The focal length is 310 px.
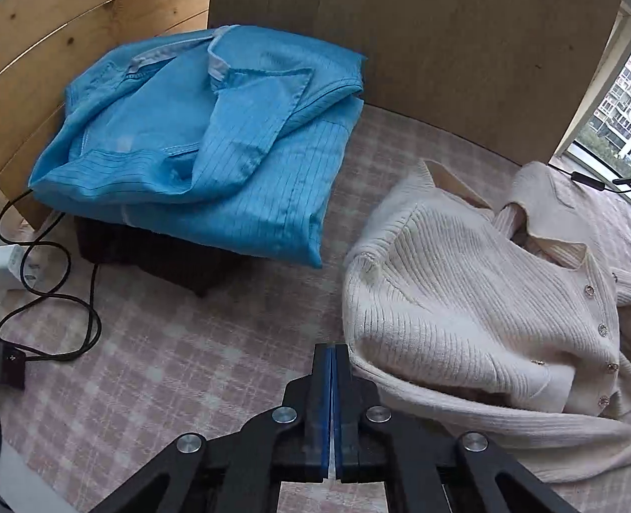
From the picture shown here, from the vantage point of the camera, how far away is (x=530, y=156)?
0.346 meters

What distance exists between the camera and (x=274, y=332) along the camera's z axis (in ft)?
0.752

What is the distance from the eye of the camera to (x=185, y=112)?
0.678ft

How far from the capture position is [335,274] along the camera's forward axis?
0.259 m

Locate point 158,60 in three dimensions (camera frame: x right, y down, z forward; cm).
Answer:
(-15.6, -19.2, 23.0)

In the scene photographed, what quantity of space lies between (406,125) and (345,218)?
19.3 centimetres

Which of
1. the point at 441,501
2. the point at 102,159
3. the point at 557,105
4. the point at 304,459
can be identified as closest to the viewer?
the point at 441,501

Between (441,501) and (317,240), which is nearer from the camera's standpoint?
(441,501)

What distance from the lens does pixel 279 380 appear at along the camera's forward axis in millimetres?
211

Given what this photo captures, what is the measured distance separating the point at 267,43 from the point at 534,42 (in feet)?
1.031

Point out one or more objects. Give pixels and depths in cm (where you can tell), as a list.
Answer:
- blue striped shirt (197,148): 19.2 cm
- dark low box (157,253): 23.8 cm
- black cable (49,296)
- tall brown board (413,18): 27.9 cm
- pink-and-white checked bed cover (177,383): 19.9 cm

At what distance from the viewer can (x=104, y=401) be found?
18.1 cm

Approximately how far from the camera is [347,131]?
23.1cm

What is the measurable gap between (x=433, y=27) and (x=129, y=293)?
43.3cm

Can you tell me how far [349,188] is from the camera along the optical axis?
316 millimetres

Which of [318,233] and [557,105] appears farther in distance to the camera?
[557,105]

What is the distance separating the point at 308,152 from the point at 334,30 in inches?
9.83

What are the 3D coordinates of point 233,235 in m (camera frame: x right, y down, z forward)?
(-0.051, -0.013, 0.185)
